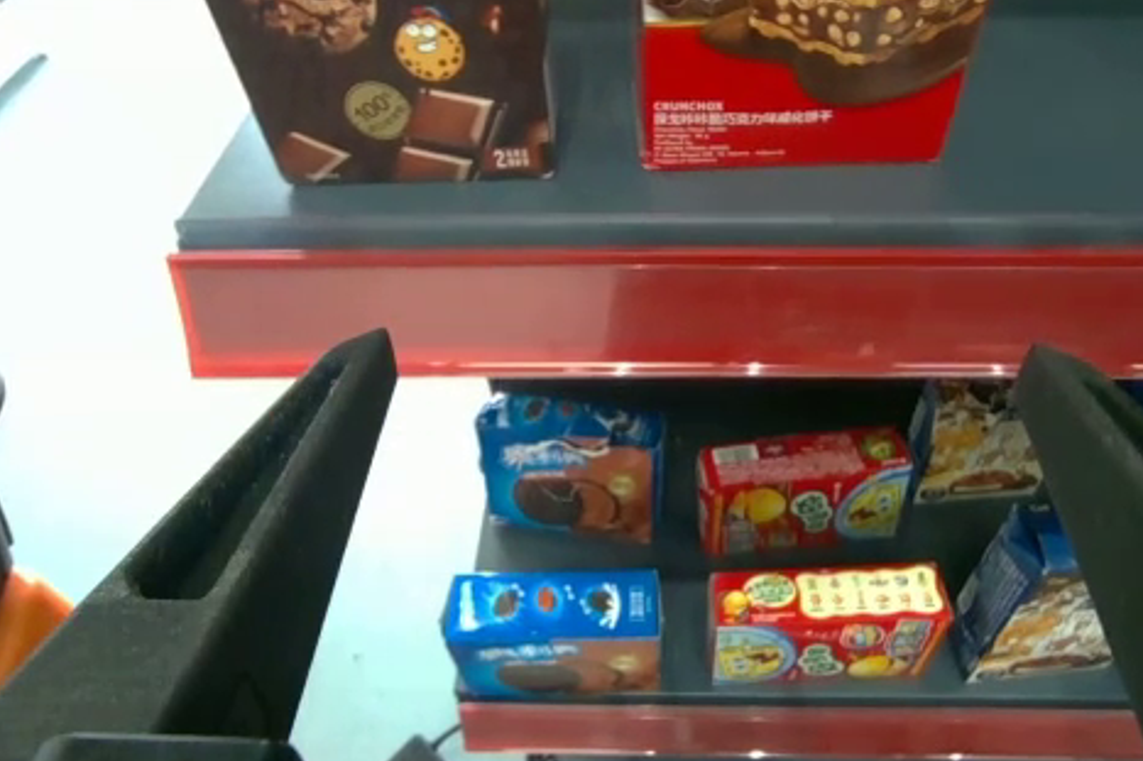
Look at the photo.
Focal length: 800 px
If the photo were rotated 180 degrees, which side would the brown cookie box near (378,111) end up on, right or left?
right
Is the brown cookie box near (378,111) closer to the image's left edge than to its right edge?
yes
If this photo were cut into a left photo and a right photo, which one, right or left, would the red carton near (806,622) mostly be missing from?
left
